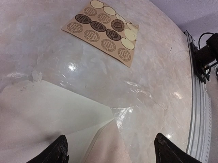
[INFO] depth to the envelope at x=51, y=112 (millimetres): 105
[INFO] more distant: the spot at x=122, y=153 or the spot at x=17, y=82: spot at x=122, y=153
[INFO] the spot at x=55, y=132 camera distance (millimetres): 99
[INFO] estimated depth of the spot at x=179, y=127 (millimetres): 179
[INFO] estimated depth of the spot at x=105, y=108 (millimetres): 133
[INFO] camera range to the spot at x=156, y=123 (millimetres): 157
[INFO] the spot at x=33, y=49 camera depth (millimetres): 119
